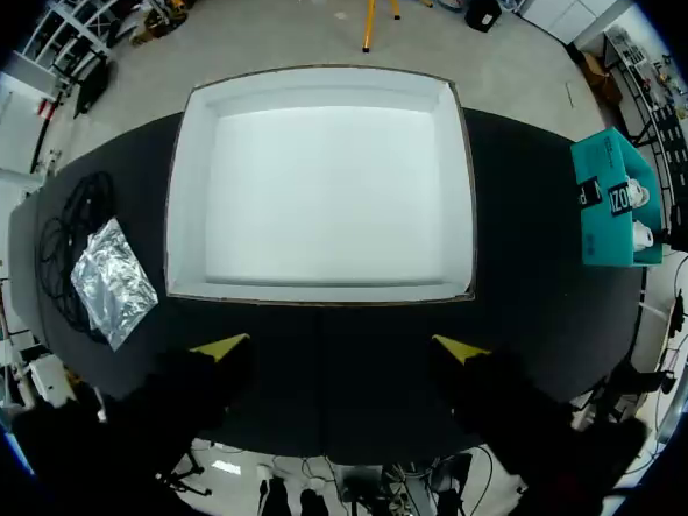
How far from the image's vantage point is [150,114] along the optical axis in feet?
1.68

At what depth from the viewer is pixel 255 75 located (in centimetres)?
23.9

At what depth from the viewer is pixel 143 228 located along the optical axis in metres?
0.34

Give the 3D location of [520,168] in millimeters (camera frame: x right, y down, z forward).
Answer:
(336, -167, 352)

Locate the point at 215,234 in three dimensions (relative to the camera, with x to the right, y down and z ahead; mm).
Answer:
(-200, -36, 345)

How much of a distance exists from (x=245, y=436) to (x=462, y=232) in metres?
0.52

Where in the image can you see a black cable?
[61,230]

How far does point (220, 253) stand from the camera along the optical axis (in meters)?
0.35

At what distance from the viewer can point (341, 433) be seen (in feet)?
1.20

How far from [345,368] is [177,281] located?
0.28 m

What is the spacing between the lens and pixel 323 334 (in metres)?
0.36

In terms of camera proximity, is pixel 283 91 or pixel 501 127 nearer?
pixel 283 91

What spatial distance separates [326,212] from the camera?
1.140 ft

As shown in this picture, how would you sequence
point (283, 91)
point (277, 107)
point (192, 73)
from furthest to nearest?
point (192, 73) > point (277, 107) > point (283, 91)

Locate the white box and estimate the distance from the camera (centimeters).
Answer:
(324, 292), 27.5 centimeters

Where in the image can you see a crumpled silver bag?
[114, 285]

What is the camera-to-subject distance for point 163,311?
35.0cm

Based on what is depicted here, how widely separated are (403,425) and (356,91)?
21.95 inches

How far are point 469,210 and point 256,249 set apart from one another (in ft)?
0.96

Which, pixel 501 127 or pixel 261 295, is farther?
pixel 501 127
